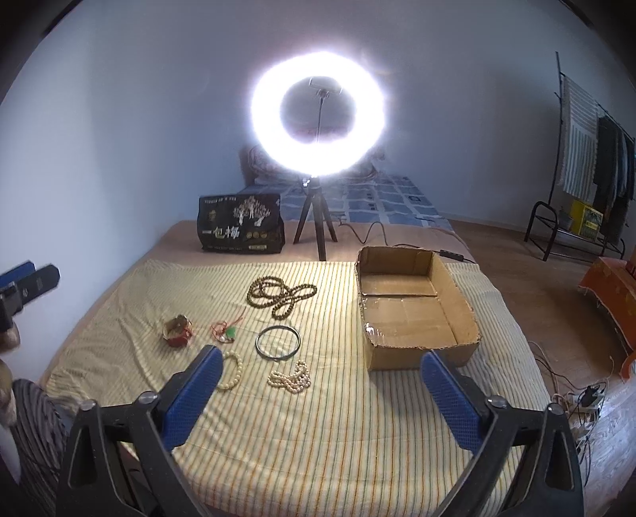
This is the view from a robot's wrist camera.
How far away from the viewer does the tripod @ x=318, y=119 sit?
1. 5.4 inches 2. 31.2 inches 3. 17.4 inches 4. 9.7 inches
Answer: 3
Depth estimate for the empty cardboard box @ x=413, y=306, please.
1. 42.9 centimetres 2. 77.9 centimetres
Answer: 1
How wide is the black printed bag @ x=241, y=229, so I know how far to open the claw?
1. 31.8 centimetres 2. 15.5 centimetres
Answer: 2
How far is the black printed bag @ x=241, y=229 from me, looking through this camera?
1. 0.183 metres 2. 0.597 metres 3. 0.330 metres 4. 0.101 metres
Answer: 2
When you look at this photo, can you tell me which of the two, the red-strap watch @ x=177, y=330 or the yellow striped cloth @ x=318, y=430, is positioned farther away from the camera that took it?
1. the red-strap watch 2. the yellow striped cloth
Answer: 1
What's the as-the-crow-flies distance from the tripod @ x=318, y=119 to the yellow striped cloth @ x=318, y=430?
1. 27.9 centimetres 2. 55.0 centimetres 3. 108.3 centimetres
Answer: 2
